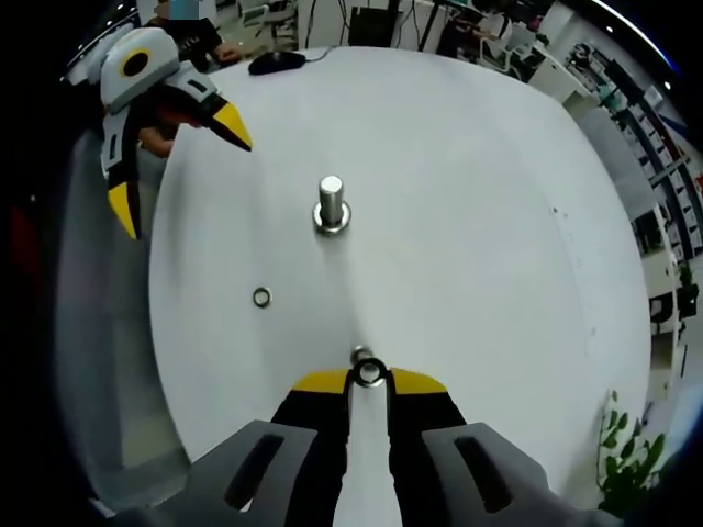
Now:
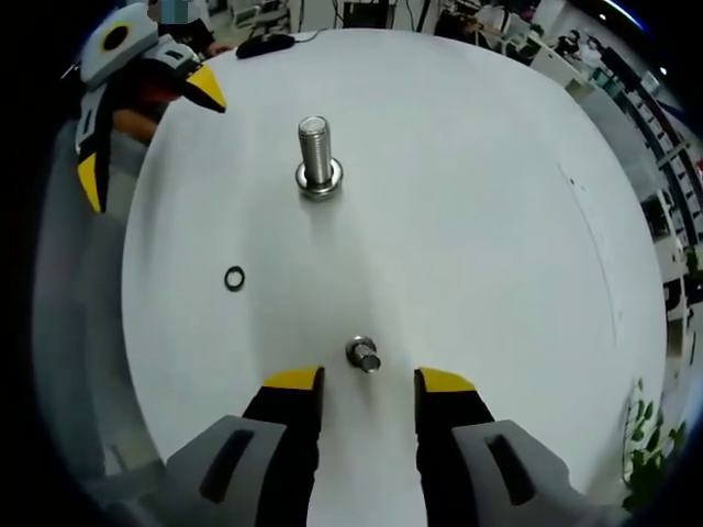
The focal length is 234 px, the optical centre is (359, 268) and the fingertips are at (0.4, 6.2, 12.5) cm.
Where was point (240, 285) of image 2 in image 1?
[267, 303]
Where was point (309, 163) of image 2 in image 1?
[325, 209]
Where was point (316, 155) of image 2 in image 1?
[332, 205]
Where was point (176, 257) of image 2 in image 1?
[204, 275]
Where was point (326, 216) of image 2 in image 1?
[337, 249]
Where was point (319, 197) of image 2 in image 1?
[331, 234]
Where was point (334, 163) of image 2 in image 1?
[344, 206]
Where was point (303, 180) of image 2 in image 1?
[319, 219]
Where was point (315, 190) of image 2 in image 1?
[328, 229]
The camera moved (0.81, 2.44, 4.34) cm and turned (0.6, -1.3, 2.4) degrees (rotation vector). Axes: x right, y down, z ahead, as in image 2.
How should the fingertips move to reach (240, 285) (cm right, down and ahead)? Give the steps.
Match in image 1: (267, 303)
Lens distortion: too large to triangulate
Depth ~ 15.3 cm
Right of the camera ~ -8.6 cm
Down from the camera ~ 1.2 cm
Offset = (right, down, depth) - fingertips = (-8.6, 1.2, 15.3) - (0.4, 6.2, 12.5) = (-9.0, -5.0, 2.8) cm
If I closed now, would that point be between the fingertips? no
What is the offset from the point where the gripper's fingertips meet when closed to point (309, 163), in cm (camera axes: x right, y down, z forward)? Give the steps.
Match in image 1: (325, 209)
Lens distortion: too large to triangulate
Depth ~ 14.0 cm
Right of the camera ~ -3.3 cm
Down from the camera ~ -7.0 cm
Offset = (right, down, depth) - fingertips = (-3.3, -7.0, 14.0) - (0.4, 6.2, 12.5) = (-3.7, -13.2, 1.5) cm
If I closed now, would that point be between the fingertips? no
